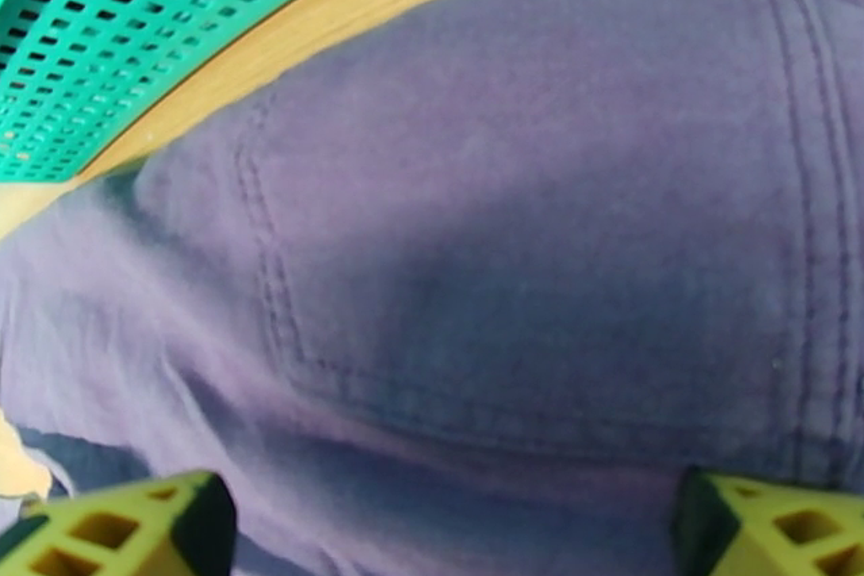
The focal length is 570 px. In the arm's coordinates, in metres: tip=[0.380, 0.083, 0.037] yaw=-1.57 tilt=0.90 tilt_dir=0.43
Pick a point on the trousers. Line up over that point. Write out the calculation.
Trousers: at (550, 248)
Going straight down, the gripper lands at: (533, 485)
Gap right in the image: about 0.008 m
Gap up in the image: about 0.053 m
Image right, in the arm's axes = (cos(yaw), sin(yaw)) = (cos(-1.57), sin(-1.57)) = (0.001, -1.000)
Image up, in the arm's axes = (-sin(yaw), cos(yaw)) = (1.000, 0.001)
Move = gap right * image right + gap up * image up = 0.008 * (0.001, -1.000) + 0.053 * (1.000, 0.001) = (0.053, -0.008) m
Goal = tip + move = (0.380, 0.083) + (0.053, -0.008) = (0.433, 0.075) m
Distance to move = sqrt(0.053^2 + (-0.008)^2) = 0.054 m
Lined up to begin with (within 0.02 m)? 0.054 >= 0.02, so no
